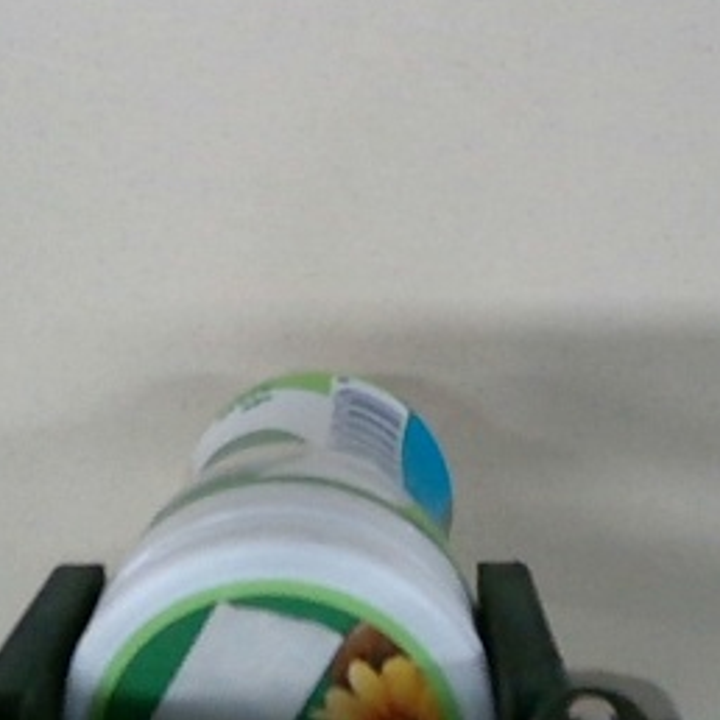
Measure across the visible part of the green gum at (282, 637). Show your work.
Real size ≈ 4.8 cm
Edges: (79, 637), (478, 637)
Size in pixels = 478 - 79 = 399 px
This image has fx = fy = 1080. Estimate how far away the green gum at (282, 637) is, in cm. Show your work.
Depth = focal length × real size / size in pixels = 1080 × 4.8 / 399 = 13.0 cm
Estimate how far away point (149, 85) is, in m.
0.234
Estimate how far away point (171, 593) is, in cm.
12.6
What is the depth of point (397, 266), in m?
0.237
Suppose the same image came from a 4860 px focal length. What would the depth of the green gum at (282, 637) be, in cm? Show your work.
Depth = focal length × real size / size in pixels = 4860 × 4.8 / 399 = 58.5 cm
